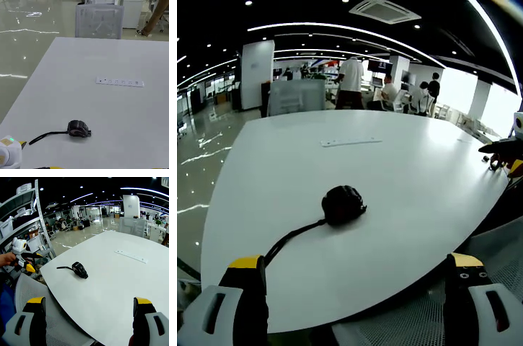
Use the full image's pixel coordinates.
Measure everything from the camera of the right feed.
Q: How far away from the viewer does the tape measure at <343, 203> sit? Report lengths in cm.
A: Around 31.1 centimeters
Q: How far away from the viewer does the spot at pixel <410, 95> sit? Report lengths in cm.
A: Around 349.9 centimeters
Q: How far away from the viewer does the spot at pixel <307, 190> sit? Report lengths in cm.
A: Around 41.0 centimeters
Q: How far away from the viewer does the spot at pixel <255, 202> sit? Report lengths in cm.
A: Around 35.2 centimeters
